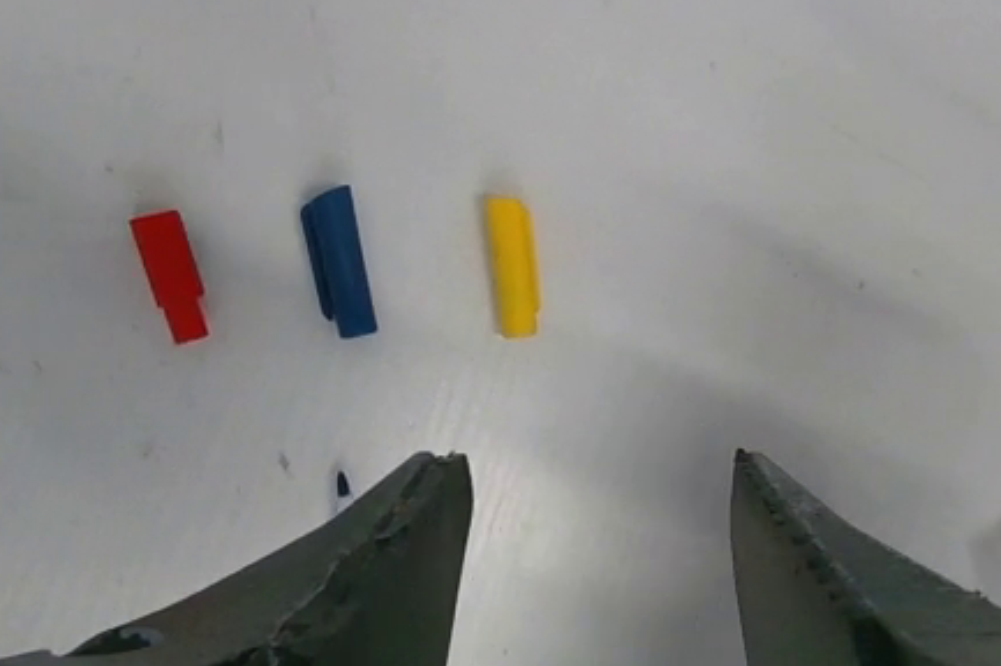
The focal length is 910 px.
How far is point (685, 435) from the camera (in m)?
0.30
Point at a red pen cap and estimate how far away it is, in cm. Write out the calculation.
Position in the image: (160, 234)
Edge pixels: (153, 214), (194, 339)
Span in pixels = sqrt((194 - 153)^2 + (339 - 214)^2) = 132 px
Physical span ≈ 3.3 cm
Depth = focal length * physical span / span in pixels = 910 * 3.3 / 132 = 22.8 cm
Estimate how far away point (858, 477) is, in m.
0.34
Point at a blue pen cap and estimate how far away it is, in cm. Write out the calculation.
Position in the image: (329, 218)
Edge pixels: (324, 193), (351, 336)
Span in pixels = sqrt((351 - 324)^2 + (336 - 193)^2) = 146 px
Physical span ≈ 4.0 cm
Depth = focal length * physical span / span in pixels = 910 * 4.0 / 146 = 24.9 cm
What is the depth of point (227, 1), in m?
0.24
